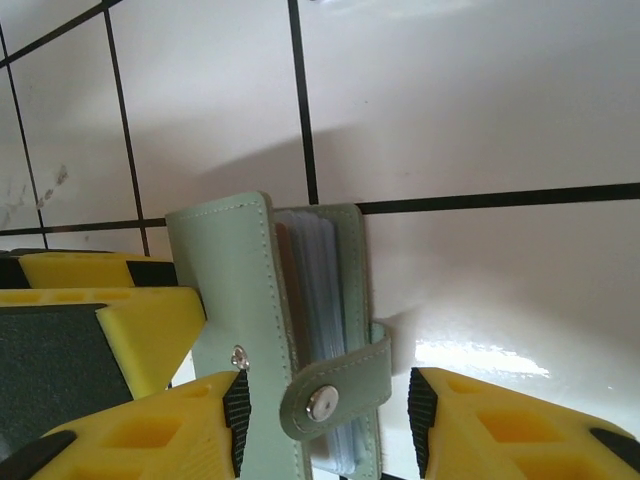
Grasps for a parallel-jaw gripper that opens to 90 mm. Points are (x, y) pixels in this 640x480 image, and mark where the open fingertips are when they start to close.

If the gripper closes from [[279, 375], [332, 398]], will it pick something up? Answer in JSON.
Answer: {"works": true}

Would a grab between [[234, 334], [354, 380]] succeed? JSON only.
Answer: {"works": false, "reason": "slips"}

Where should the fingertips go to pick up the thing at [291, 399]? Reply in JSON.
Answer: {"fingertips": [[275, 384], [341, 425]]}

